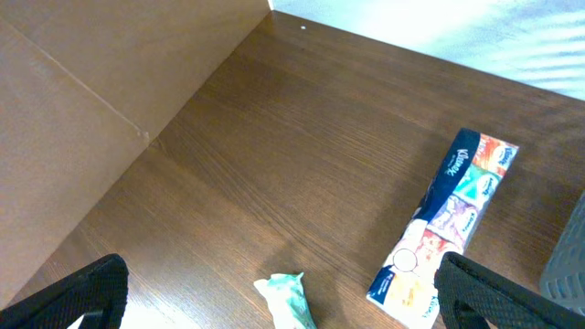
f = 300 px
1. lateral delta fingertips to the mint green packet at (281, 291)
left 1.5 cm
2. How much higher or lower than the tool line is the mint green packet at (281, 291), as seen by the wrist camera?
down 23.7 cm
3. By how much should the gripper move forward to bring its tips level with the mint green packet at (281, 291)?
19.7 cm
